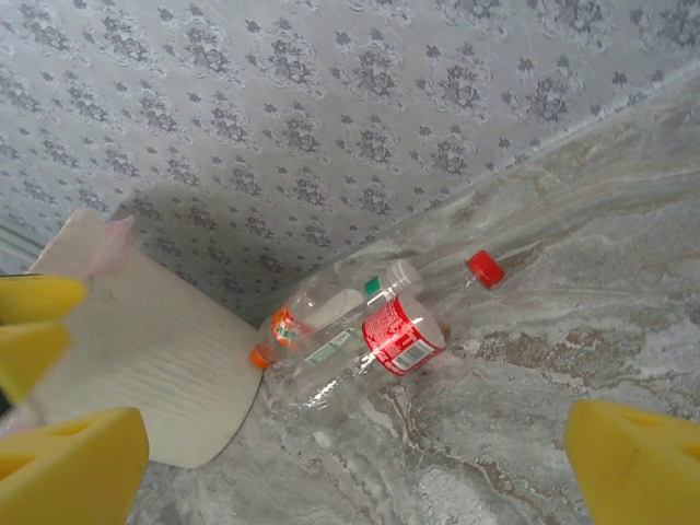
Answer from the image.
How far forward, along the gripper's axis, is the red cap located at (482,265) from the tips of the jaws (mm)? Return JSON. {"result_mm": 244}
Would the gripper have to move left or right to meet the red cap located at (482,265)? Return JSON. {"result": "right"}
